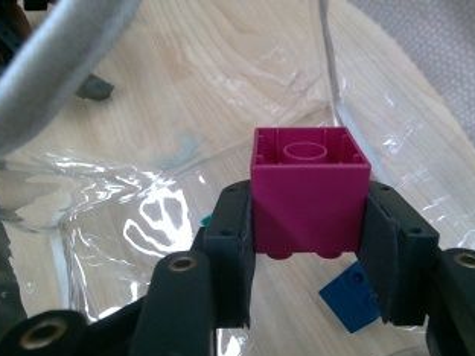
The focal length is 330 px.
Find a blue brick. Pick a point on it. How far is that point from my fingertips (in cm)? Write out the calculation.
Where the fingertips would meet: at (302, 202), depth ≈ 11.2 cm
Blue brick: at (350, 292), depth ≈ 19.4 cm
Forward = object depth − fingertip depth = 19.4 − 11.2 = 8.2 cm
Right of the fingertips ≈ 3.5 cm
Down from the fingertips ≈ 5.8 cm
Total distance = √(forward² + right² + down²) = √(8.2² + 3.5² + 5.8²) = 10.6 cm
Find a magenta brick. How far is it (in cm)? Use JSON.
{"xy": [308, 163], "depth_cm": 9.3}
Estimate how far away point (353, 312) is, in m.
0.195
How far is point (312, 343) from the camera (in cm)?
21.3
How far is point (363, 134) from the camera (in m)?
0.251
